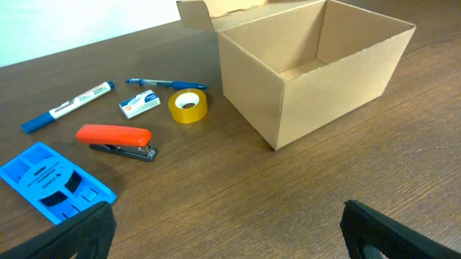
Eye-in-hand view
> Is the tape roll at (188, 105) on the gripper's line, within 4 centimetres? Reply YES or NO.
NO.
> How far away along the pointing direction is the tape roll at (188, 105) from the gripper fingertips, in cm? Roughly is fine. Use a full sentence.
Ignoring sideways offset, the tape roll at (188, 105) is ahead of the fingertips along the tool axis by 24 centimetres.
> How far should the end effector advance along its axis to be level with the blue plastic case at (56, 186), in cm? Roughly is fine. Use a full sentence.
Looking down the gripper's axis, the fingertips are behind the blue plastic case at (56, 186) by 12 centimetres.
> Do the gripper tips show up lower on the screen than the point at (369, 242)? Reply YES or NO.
NO.
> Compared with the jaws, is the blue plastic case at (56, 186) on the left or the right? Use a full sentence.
In this image, the blue plastic case at (56, 186) sits on the gripper's left.
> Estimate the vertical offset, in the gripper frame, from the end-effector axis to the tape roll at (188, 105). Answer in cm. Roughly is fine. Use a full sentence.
The gripper's vertical error to the tape roll at (188, 105), expressed in its own frame, is 4 centimetres down.
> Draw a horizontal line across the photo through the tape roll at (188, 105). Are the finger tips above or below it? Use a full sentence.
The finger tips appear below the tape roll at (188, 105) in the photo.
